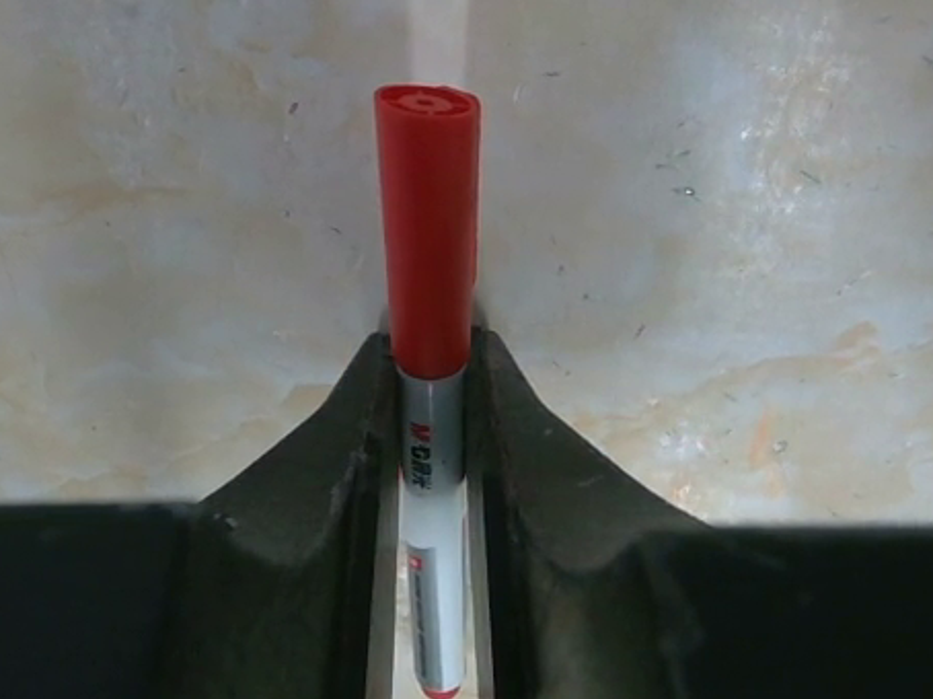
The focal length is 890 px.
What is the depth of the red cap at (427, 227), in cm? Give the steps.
Real size ≈ 4.2 cm
Edges: (427, 87), (427, 377)
Size in the image = 377 − 87 = 290 px
Distance from the camera = focal length × real size / size in the image = 890 × 4.2 / 290 = 12.9 cm
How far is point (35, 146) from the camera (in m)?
0.135
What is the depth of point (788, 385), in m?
0.154
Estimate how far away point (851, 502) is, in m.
0.168
